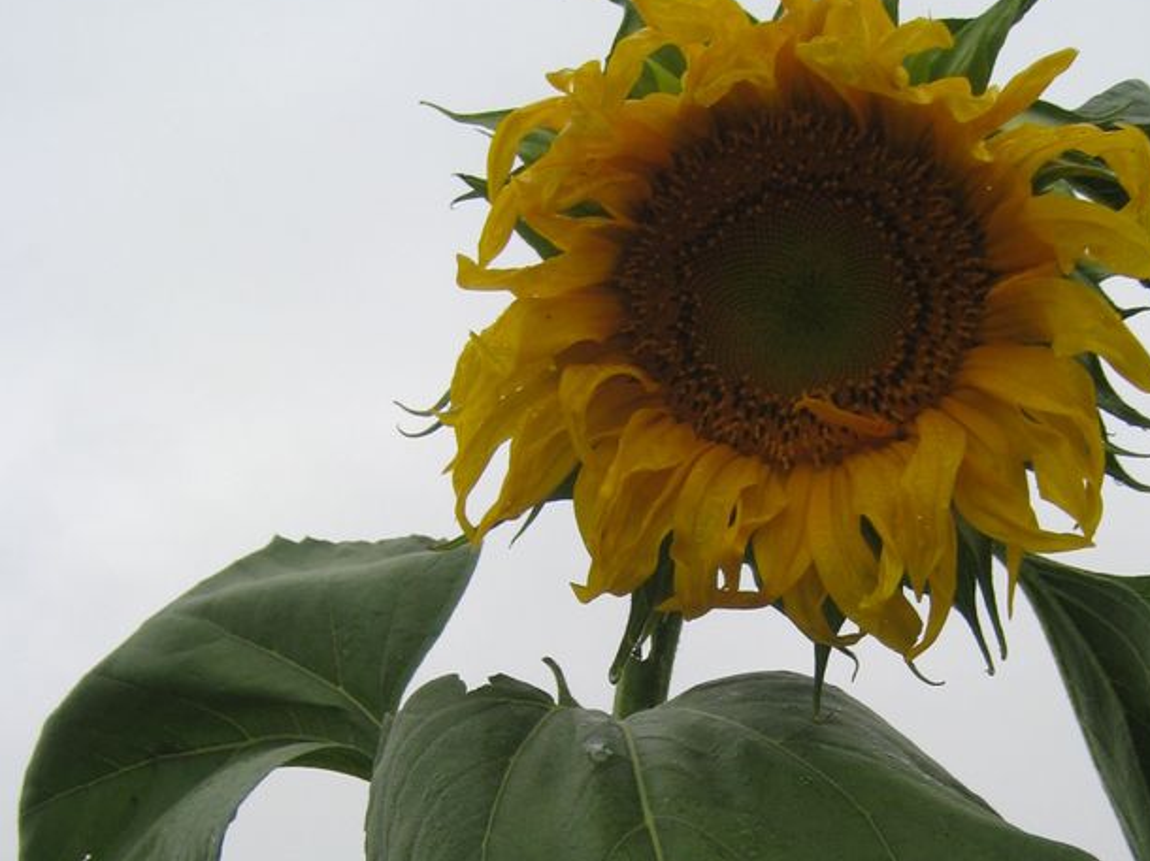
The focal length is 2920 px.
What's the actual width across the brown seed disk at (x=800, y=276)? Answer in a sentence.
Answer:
The brown seed disk at (x=800, y=276) has a width of 5.1 inches.
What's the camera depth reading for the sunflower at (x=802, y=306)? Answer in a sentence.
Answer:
Relative to the camera, the sunflower at (x=802, y=306) sits at a depth of 42.1 inches.
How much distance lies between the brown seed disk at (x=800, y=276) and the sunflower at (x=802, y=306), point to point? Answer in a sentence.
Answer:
The brown seed disk at (x=800, y=276) and the sunflower at (x=802, y=306) are 0.5 inches apart.
